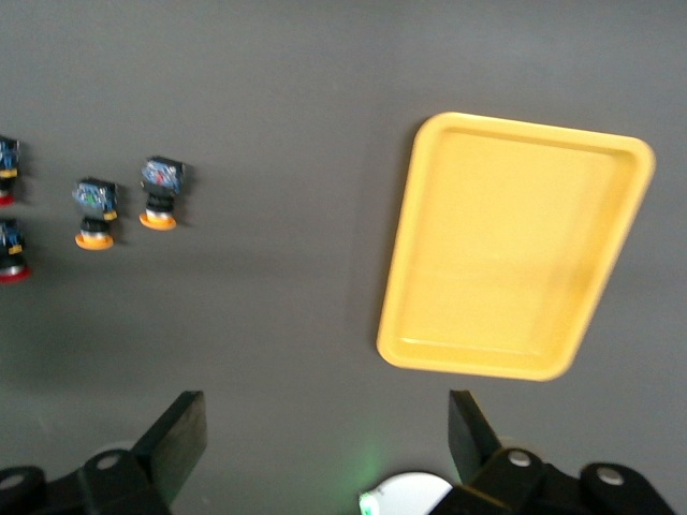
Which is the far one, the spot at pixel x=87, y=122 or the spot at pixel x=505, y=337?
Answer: the spot at pixel x=505, y=337
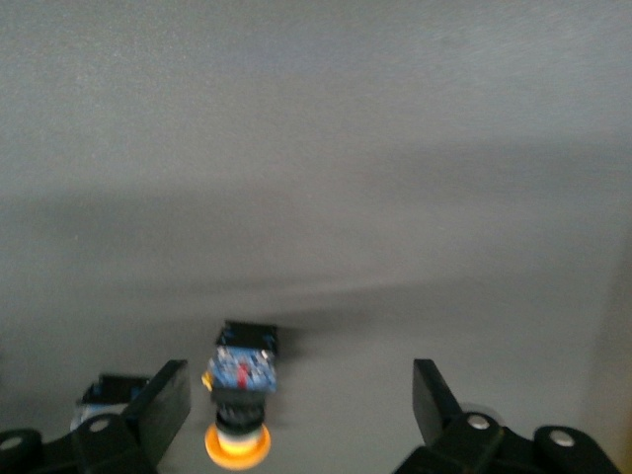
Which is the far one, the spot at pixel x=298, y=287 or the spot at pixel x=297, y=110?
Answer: the spot at pixel x=298, y=287
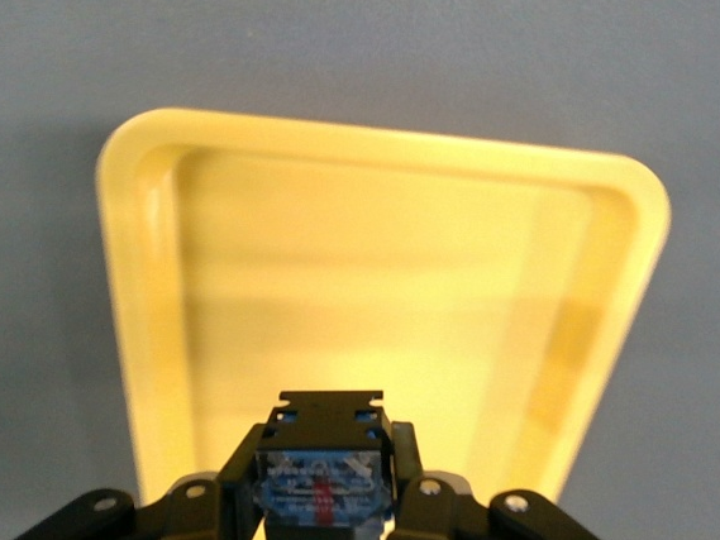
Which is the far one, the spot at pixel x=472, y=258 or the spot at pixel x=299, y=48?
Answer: the spot at pixel x=472, y=258
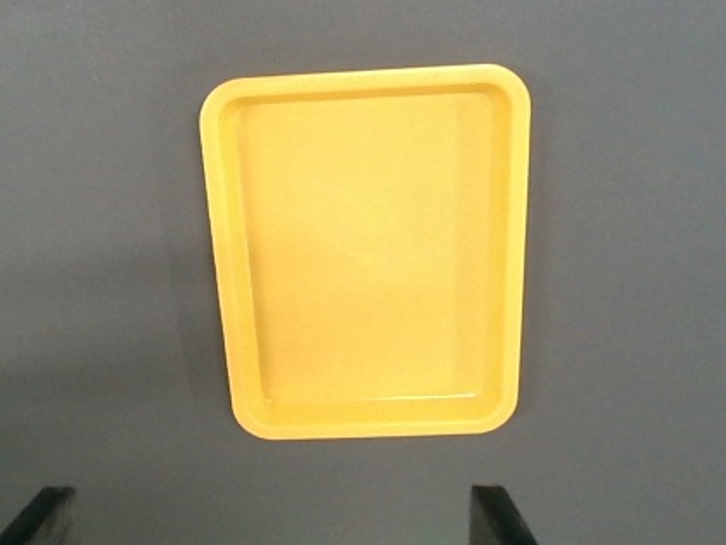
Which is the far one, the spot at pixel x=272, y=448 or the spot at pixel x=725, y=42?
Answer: the spot at pixel x=272, y=448
